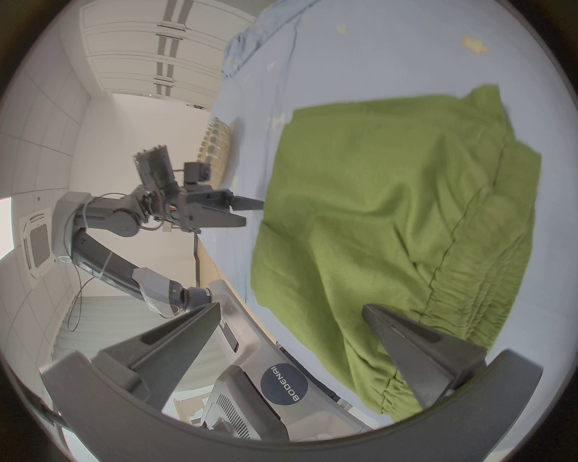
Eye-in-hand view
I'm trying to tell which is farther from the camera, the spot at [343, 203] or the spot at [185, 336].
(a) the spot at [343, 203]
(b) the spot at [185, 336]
(a) the spot at [343, 203]
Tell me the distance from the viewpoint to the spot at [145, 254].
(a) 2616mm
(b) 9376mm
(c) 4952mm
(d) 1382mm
(a) 2616mm
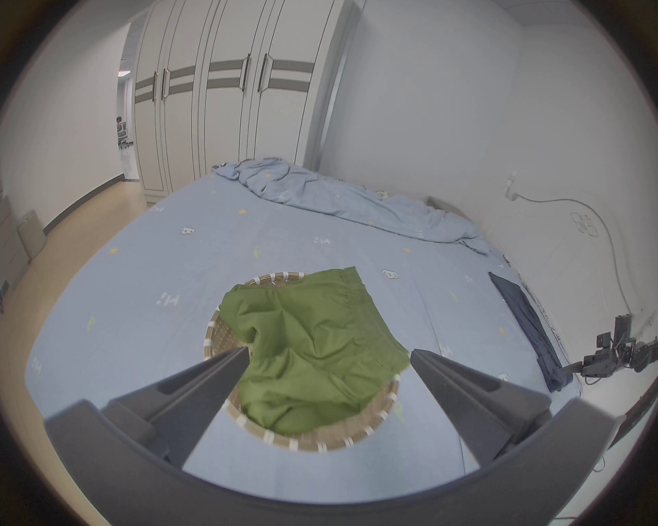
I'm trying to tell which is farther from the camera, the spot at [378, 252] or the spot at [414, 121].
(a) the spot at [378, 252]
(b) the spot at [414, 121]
(b) the spot at [414, 121]
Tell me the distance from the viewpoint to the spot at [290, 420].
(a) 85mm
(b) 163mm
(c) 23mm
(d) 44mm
(b) 163mm
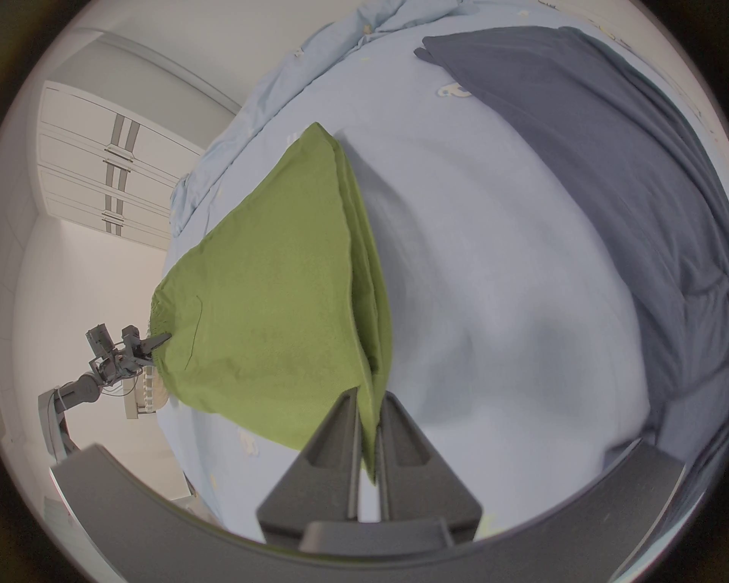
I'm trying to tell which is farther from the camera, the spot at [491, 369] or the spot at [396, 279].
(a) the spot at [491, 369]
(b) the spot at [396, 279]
(b) the spot at [396, 279]
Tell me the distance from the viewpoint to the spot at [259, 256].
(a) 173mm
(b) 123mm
(a) 173mm
